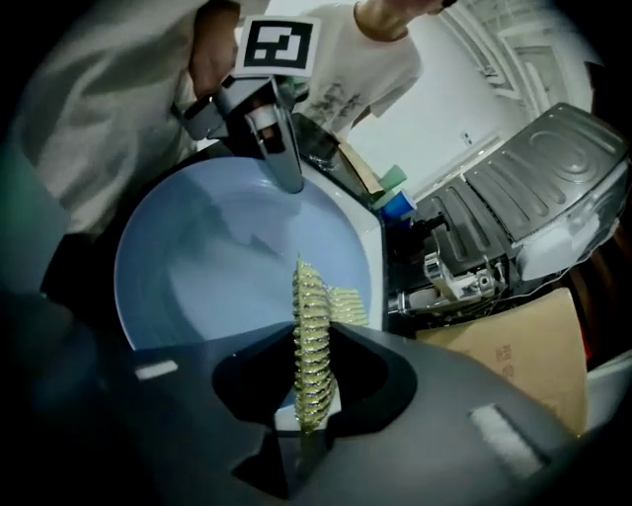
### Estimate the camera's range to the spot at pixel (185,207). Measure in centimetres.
12 cm

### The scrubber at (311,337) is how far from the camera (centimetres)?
8 cm

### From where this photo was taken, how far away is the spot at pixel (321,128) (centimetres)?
44 cm

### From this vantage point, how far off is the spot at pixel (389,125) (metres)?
1.43 m

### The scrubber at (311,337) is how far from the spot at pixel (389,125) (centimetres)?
223 cm

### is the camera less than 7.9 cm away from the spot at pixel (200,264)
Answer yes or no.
No

